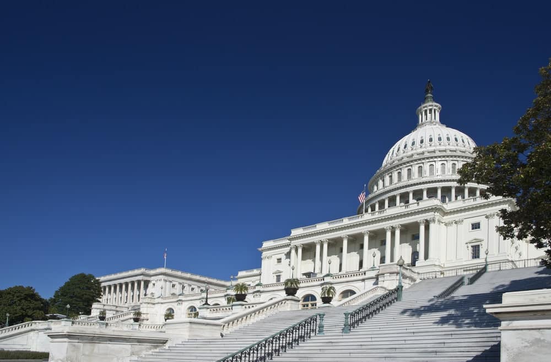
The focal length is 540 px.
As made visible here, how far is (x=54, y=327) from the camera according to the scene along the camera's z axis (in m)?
45.9

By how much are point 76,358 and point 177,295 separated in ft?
160

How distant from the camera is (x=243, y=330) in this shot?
1139 inches

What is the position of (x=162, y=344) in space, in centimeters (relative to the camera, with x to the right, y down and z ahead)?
(-573, 828, 2747)

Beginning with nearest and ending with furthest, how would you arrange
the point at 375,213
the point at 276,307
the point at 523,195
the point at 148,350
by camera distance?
the point at 523,195, the point at 148,350, the point at 276,307, the point at 375,213

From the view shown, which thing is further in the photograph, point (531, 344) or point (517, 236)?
point (517, 236)

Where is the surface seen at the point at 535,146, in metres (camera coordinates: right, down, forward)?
(10.40, -1.36, 21.67)

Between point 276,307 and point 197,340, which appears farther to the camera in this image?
point 276,307

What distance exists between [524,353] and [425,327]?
44.1 feet

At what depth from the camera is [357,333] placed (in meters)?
23.3

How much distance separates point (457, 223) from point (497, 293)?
44856 millimetres

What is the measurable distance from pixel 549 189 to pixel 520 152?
2945 millimetres

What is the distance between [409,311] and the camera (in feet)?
86.1

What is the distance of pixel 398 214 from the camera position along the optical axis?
7406 centimetres

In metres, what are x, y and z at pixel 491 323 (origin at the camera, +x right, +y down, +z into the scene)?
(7.99, 5.27, 20.05)

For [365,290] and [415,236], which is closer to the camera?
[365,290]

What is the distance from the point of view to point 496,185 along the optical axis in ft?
74.8

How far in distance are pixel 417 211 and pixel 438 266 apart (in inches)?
403

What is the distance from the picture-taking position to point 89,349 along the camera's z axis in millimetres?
24875

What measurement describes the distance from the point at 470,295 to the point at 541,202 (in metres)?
9.65

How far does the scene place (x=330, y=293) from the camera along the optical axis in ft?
141

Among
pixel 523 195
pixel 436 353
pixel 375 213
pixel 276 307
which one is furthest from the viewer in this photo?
pixel 375 213

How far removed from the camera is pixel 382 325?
24078mm
